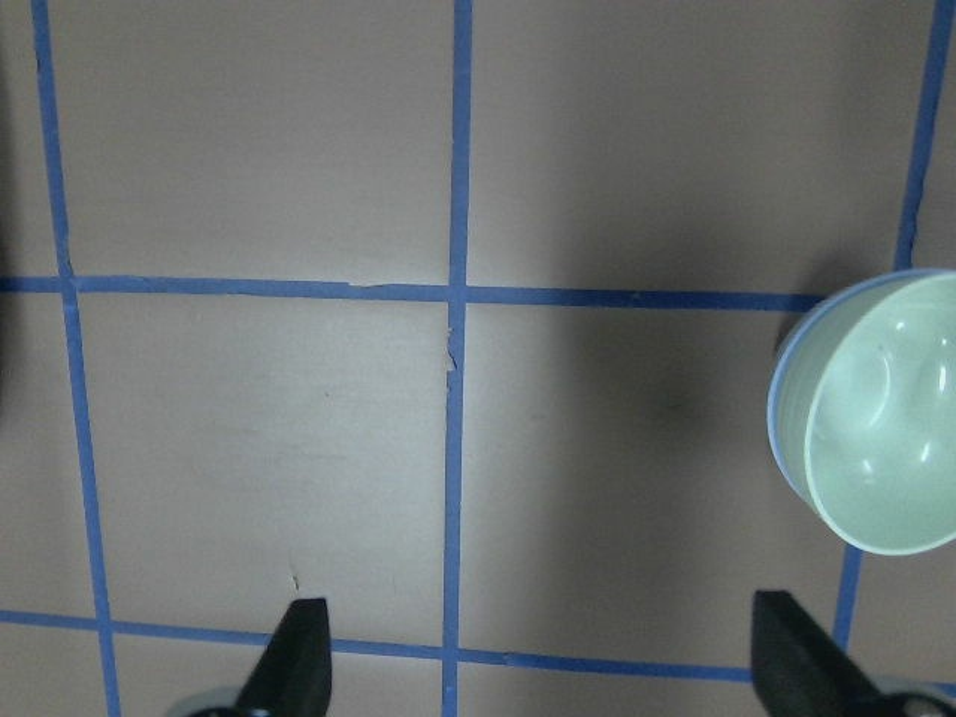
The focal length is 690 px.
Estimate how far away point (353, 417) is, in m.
0.424
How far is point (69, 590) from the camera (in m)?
0.474
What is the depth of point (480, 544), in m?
0.434
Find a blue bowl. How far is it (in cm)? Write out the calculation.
Pixel: (781, 426)
Opposite edges: (861, 283), (861, 548)
Span in the image = 548 - 283 = 265 px
Physical span ~ 12.4 cm
Depth = focal length * physical span / span in the image = 690 * 12.4 / 265 = 32.3 cm
